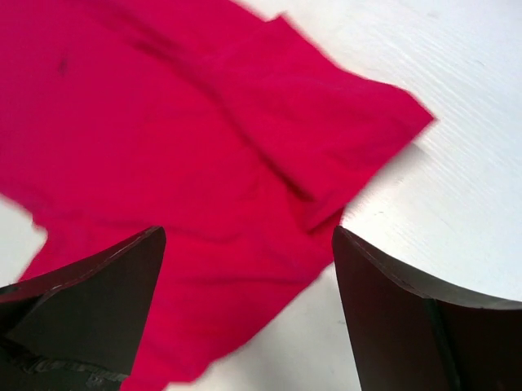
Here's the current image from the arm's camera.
The cloth near column 191, row 117, left of the hand or right of it? Use a full sentence. To center on the cloth near column 191, row 117, the arm must translate left.
Suppose you drive the end effector forward by 45 cm. Would you still come up short of the cloth near column 191, row 117? (yes/no) no
